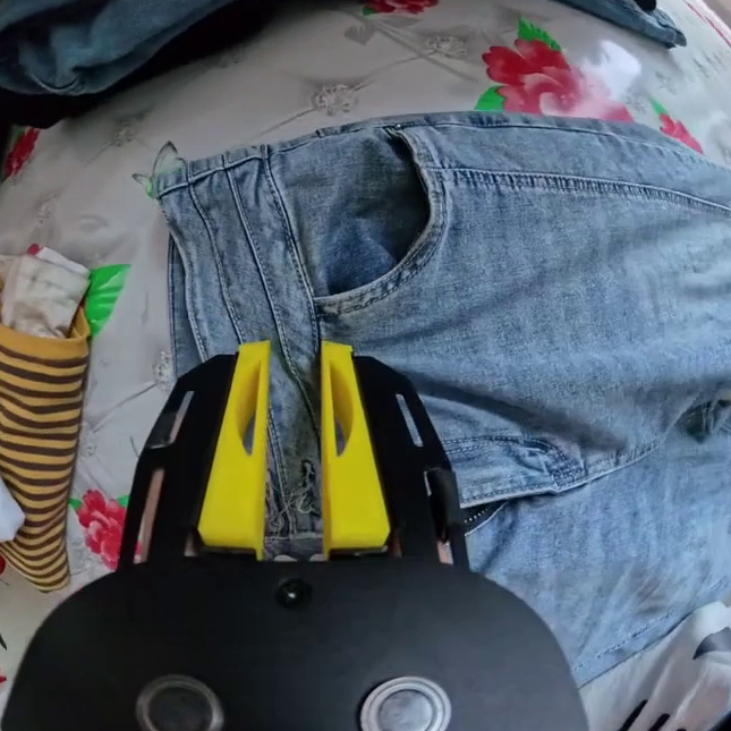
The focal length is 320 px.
1. What's the distance to the spot at (64, 187) from the camera position? (in cm)
21
2. Hey, which is nearer the camera, the spot at (141, 120) or the spot at (23, 441)?
spot at (23, 441)
3. So how far away from us is the spot at (299, 133) in this picture? (in cm)
22
4. If you stretched a string from the spot at (141, 120) straight to the spot at (299, 133), how long would it be? (in cm)
19
5. depth of the spot at (57, 338)
(in cm)
19
6. So how far away from us is the spot at (34, 380) in this picture? (in cm)
17
7. distance from camera to the spot at (82, 527)? (in cm)
23
